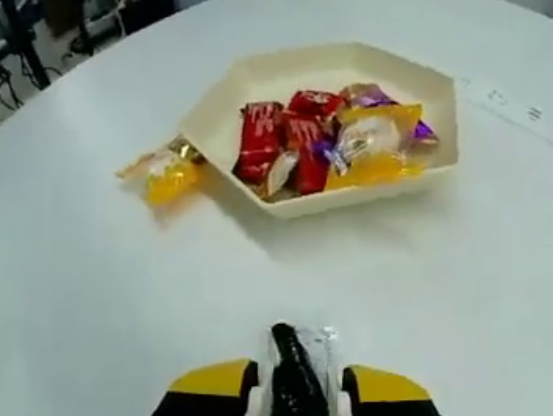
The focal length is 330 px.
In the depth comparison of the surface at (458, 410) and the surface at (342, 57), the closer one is the surface at (458, 410).
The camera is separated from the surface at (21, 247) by 23.0 centimetres.
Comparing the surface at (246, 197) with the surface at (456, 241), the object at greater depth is the surface at (246, 197).
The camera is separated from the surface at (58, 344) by 16.7 centimetres.
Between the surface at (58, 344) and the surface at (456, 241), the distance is 25.9 centimetres.
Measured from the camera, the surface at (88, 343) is 16.6 centimetres away.
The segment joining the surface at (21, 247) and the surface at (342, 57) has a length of 35.5 centimetres.
